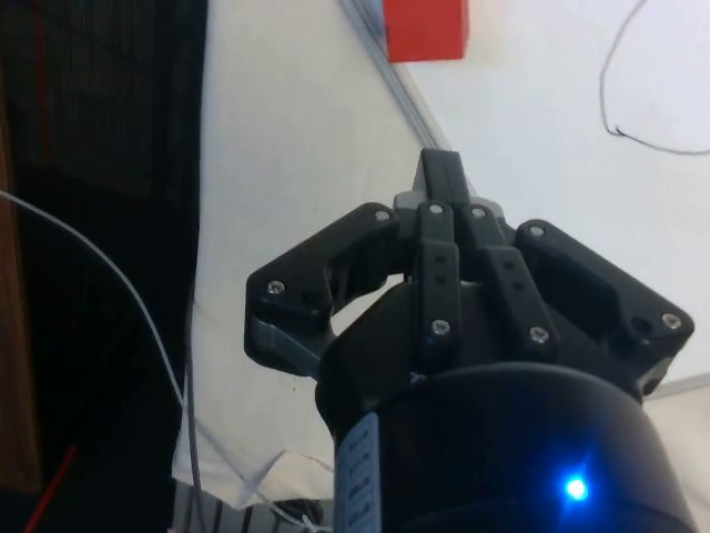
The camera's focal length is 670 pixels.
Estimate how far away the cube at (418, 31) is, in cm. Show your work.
Real size ≈ 5.3 cm
Opposite edges: (386, 31), (469, 31)
Size in the image = 469 − 386 = 83 px
Depth = focal length × real size ÷ size in the image = 670 × 5.3 ÷ 83 = 42.8 cm
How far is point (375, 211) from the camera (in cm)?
18.9
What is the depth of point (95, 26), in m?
1.32
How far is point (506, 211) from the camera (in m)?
0.57
